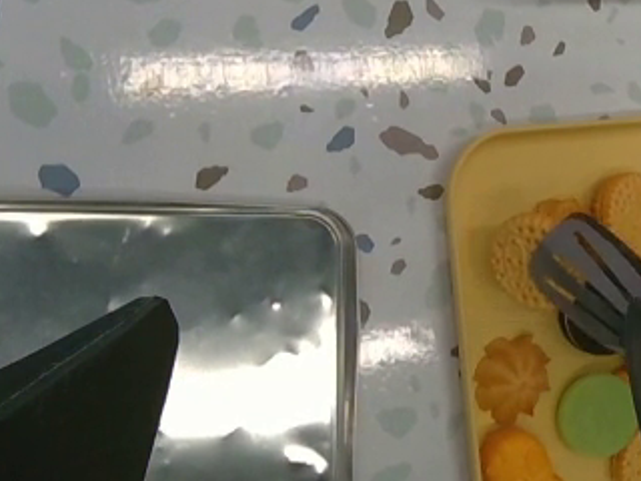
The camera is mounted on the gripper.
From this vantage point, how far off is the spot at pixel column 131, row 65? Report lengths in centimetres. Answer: I'd say 33.4 cm.
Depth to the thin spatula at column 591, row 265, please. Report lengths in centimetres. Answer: The thin spatula at column 591, row 265 sits about 36.5 cm away.
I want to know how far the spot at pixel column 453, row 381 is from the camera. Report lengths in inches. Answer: About 15.1 in.
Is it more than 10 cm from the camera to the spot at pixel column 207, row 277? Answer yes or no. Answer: Yes.
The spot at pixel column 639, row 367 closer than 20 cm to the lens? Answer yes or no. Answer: Yes.
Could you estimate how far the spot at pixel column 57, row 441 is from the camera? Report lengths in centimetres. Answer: Somewhere near 10.9 cm.
